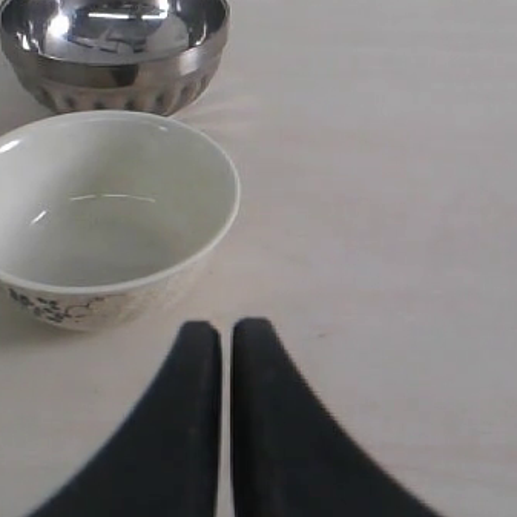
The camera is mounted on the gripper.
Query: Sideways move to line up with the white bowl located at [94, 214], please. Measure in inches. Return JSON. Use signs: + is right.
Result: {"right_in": -2.7}
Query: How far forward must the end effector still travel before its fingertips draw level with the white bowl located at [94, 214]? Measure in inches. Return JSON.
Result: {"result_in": 10.2}
